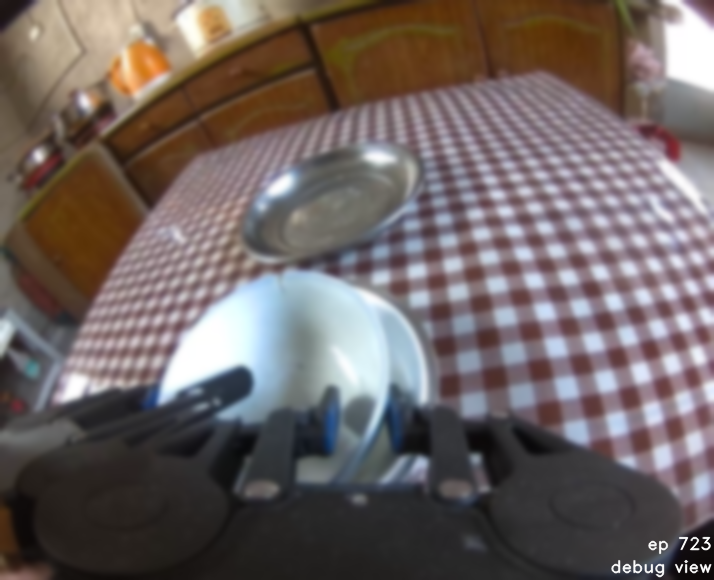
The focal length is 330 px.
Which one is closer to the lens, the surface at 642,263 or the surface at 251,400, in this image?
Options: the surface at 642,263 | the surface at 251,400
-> the surface at 251,400
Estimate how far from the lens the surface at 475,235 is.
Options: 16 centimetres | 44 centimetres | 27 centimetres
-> 27 centimetres
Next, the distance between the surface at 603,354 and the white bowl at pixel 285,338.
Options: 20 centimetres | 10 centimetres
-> 20 centimetres
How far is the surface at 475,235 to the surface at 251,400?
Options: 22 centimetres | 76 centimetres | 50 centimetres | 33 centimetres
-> 22 centimetres
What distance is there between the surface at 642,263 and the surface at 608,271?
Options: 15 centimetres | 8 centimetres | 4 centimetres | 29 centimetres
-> 4 centimetres
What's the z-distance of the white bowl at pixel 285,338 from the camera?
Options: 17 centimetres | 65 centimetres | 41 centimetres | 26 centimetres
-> 17 centimetres
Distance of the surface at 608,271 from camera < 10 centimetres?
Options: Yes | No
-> No
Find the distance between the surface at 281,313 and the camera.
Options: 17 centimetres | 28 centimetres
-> 17 centimetres
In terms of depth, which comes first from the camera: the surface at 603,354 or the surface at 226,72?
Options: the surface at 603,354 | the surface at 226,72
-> the surface at 603,354
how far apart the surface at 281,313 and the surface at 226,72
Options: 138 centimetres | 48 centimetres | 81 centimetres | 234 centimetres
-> 81 centimetres
